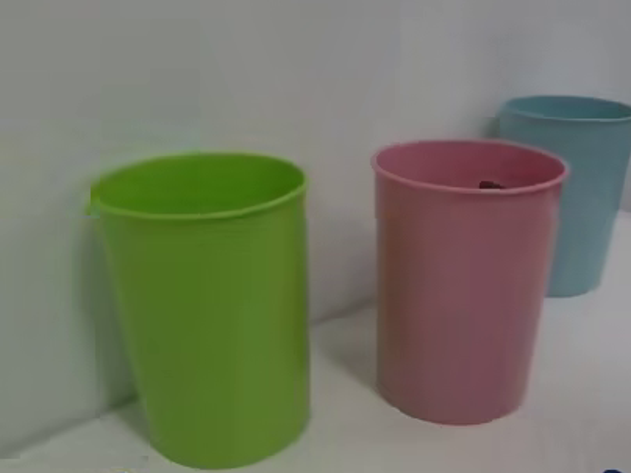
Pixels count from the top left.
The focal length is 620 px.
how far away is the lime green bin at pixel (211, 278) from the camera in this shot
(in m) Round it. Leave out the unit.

0.43

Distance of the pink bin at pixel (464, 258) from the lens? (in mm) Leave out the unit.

483

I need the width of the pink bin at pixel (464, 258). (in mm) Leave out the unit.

145

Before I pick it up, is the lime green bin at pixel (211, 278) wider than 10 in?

no

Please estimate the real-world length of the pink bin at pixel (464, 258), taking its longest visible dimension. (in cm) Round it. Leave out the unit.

27

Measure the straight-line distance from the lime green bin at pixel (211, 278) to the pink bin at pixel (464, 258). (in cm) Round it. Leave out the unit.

19

